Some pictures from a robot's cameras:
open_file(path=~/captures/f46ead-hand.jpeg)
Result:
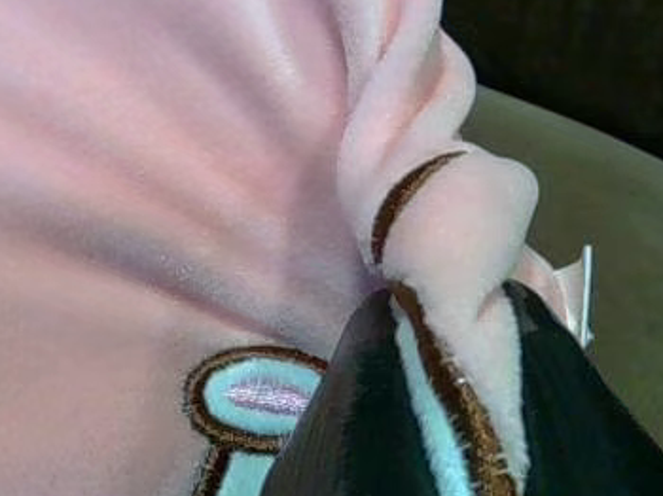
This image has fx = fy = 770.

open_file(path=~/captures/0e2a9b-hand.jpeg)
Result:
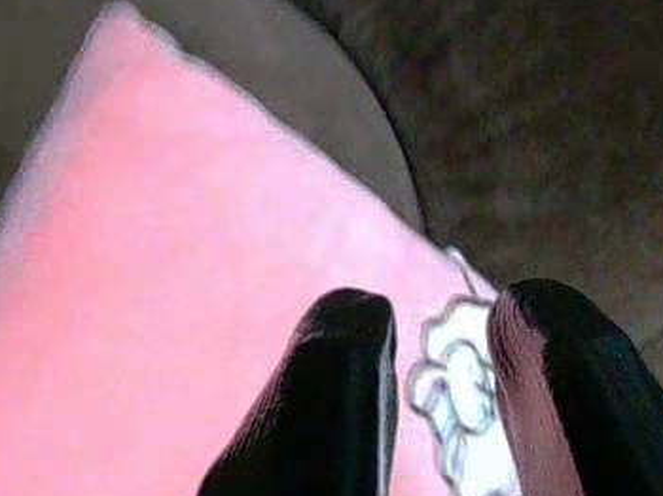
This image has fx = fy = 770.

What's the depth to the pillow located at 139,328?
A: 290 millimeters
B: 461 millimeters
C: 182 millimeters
A
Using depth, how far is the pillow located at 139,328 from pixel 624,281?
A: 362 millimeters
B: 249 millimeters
B
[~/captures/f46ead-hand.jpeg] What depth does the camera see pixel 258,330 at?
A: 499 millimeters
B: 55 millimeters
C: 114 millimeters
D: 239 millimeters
C
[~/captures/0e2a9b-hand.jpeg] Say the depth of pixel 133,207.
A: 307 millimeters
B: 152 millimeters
A
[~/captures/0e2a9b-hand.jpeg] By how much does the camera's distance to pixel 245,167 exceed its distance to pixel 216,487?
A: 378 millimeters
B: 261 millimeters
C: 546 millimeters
B
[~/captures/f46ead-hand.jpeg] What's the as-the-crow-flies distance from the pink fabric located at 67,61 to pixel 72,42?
3 millimeters
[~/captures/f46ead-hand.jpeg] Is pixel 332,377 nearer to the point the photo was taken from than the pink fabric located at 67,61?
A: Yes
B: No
A
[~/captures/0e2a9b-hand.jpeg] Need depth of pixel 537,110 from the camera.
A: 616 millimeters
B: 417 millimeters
B
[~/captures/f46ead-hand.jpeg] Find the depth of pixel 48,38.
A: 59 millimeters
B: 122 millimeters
B
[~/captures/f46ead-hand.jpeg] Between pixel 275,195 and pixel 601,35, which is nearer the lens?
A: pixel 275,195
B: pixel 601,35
A
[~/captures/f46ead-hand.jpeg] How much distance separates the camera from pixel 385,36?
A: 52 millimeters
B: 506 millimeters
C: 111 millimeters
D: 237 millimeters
C
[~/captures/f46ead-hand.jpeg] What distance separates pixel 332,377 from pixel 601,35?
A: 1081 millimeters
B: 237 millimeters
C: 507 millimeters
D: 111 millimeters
C
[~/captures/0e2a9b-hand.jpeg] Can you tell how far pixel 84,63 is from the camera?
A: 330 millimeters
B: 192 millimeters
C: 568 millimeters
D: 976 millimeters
A
